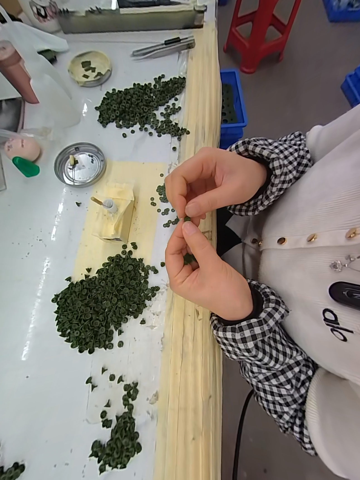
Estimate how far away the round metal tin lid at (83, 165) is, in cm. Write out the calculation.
Edge pixels: (54, 165), (106, 165)
Actual span across the line of sight ≈ 8.6 cm
Apparent span = 106 − 54 = 52 px
Focal length ≈ 170 px
Distance = focal length × actual span ÷ apparent span = 170 × 8.6 ÷ 52 = 28.1 cm
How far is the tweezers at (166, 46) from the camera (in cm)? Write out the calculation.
Edge pixels: (131, 54), (194, 40)
Actual span across the line of sight ≈ 13.0 cm
Apparent span = √((194 − 131)² + (54 − 40)²) = 65 px
Distance = focal length × actual span ÷ apparent span = 170 × 13.0 ÷ 65 = 34.0 cm
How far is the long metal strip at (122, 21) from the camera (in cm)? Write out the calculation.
Edge pixels: (58, 22), (204, 17)
Actual span across the line of sight ≈ 29.9 cm
Apparent span = √((204 − 58)² + (22 − 17)²) = 146 px
Distance = focal length × actual span ÷ apparent span = 170 × 29.9 ÷ 146 = 34.8 cm
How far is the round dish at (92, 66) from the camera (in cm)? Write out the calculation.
Edge pixels: (68, 68), (111, 68)
Actual span across the line of sight ≈ 8.5 cm
Apparent span = 111 − 68 = 43 px
Distance = focal length × actual span ÷ apparent span = 170 × 8.5 ÷ 43 = 33.6 cm
